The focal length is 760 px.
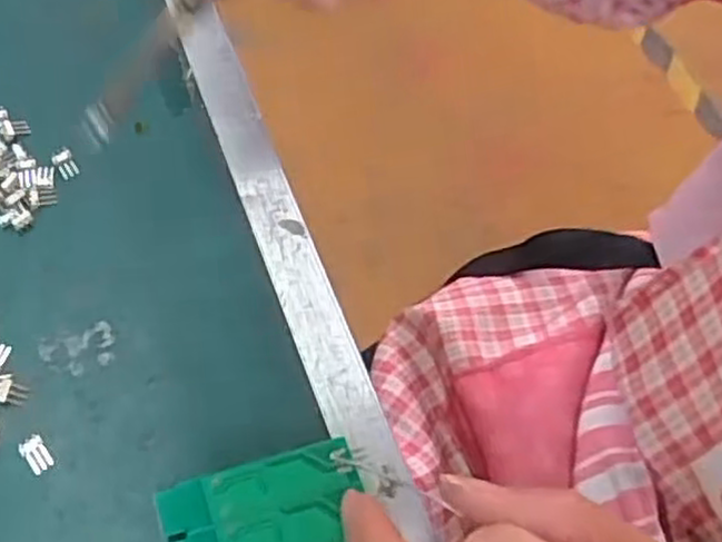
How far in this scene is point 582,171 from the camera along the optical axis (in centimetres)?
126.3

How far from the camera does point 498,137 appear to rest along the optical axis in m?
1.211

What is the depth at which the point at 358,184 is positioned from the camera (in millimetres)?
1165

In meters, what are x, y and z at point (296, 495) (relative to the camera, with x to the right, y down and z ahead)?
(-0.023, 0.068, 0.248)

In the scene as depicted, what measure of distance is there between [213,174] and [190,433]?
3.87 inches

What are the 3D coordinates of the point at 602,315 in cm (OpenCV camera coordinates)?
(10.3, 1.7, 40.2)

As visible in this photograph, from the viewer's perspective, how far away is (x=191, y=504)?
0.782 ft

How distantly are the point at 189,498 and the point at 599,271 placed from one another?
25.0 centimetres

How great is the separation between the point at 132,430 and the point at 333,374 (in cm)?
7.0

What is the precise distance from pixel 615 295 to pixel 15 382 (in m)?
0.286

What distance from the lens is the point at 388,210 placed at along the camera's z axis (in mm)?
1194

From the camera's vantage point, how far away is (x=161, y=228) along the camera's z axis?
0.283 m

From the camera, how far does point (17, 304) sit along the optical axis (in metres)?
0.257

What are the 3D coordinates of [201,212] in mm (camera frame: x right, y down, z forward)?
(-62, -22, 289)

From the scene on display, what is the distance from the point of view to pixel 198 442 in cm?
25.7

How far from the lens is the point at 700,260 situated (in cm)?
29.1
